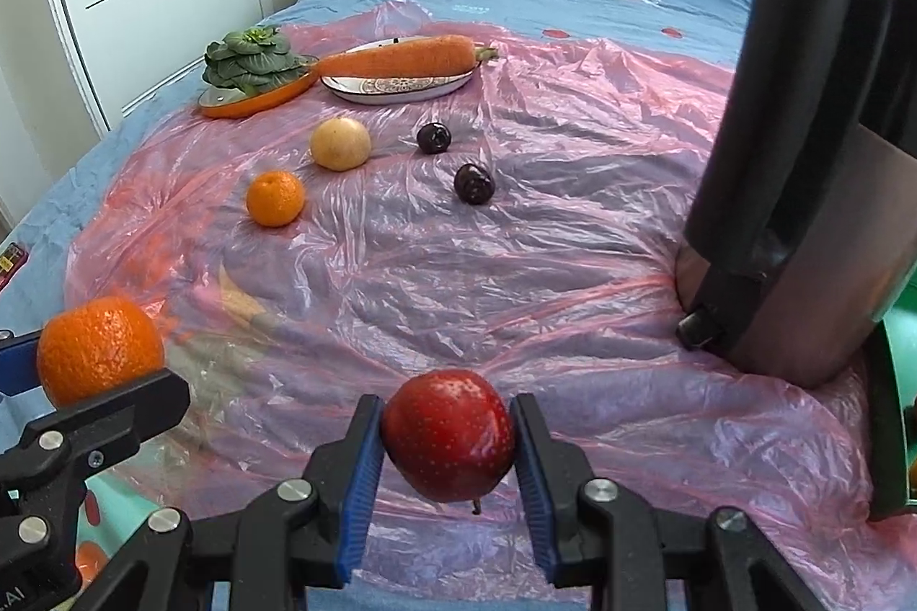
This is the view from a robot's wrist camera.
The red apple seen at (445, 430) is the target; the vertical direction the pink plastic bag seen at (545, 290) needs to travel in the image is down.
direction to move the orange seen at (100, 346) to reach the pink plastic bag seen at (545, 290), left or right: right
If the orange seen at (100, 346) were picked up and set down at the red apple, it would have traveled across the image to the right.
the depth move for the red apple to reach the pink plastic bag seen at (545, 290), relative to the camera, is farther
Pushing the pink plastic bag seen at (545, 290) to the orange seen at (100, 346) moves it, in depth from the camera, closer
